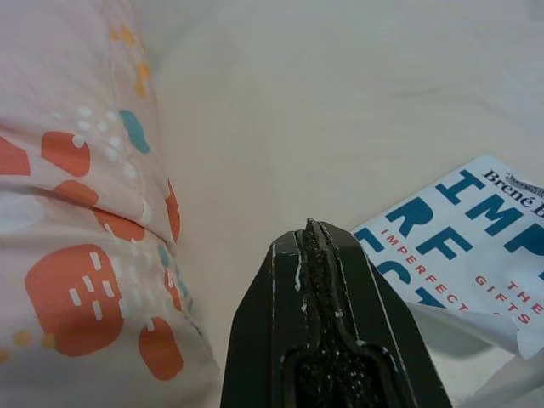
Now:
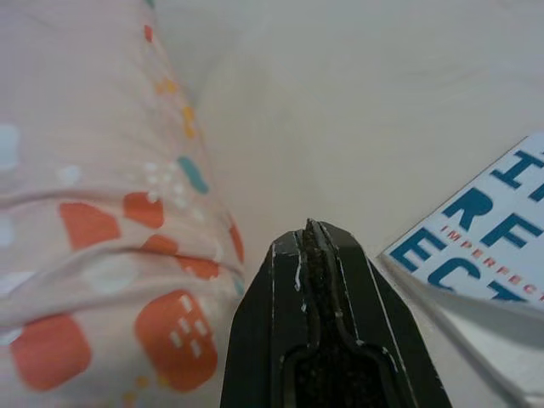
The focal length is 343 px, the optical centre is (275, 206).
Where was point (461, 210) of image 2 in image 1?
[403, 217]
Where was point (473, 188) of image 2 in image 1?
[417, 197]
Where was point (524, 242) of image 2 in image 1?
[455, 255]
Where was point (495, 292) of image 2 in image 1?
[421, 298]
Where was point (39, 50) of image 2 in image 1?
out of view
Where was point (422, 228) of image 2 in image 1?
[365, 228]
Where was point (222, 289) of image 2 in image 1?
[142, 253]
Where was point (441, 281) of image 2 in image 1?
hidden
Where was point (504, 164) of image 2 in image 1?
[449, 180]
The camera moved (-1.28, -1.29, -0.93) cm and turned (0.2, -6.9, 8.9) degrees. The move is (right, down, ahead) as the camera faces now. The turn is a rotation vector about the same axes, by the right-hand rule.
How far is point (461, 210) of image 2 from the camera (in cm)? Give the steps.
Same point in image 1: (403, 217)
Lens distortion: small
Without the rotation = (403, 217) rotated by (-0.2, 6.9, -8.9) degrees = (453, 194)
Shift in y = 194 - 210 = -16 px
Pixels from centre = 194 - 206 = -12 px
Depth = (focal length × move down - pixels from centre × move ahead) / shift = (343 × (-1.29) - (-12) × (-0.93)) / (-16) = (-442.47 - 11.16) / (-16) = -453.63 / (-16) = 28.4 cm
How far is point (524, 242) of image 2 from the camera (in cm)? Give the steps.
Same point in image 1: (455, 255)
Lens distortion: small
Without the rotation = (455, 255) rotated by (-0.2, 6.9, -8.9) degrees = (518, 226)
Shift in y = 226 - 242 = -16 px
Pixels from centre = 226 - 206 = 20 px
Depth = (focal length × move down - pixels from centre × move ahead) / shift = (343 × (-1.29) - 20 × (-0.93)) / (-16) = (-442.47 - (-18.6)) / (-16) = -423.87 / (-16) = 26.5 cm
